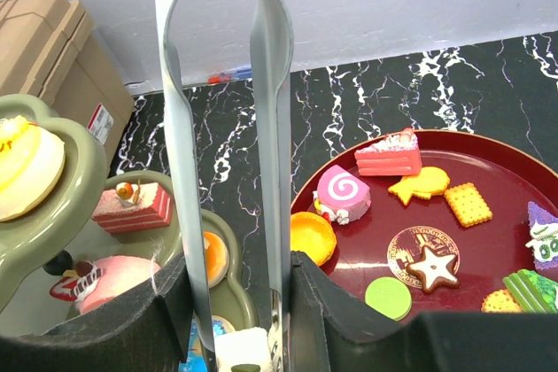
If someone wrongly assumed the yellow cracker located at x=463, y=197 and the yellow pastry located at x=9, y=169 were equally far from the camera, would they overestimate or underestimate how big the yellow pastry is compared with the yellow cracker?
Overestimate.

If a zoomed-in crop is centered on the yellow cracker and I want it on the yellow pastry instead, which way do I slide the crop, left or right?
Left.

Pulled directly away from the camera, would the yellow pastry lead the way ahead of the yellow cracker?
No.

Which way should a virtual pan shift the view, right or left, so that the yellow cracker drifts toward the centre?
Right.

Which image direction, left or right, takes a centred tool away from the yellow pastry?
Right.

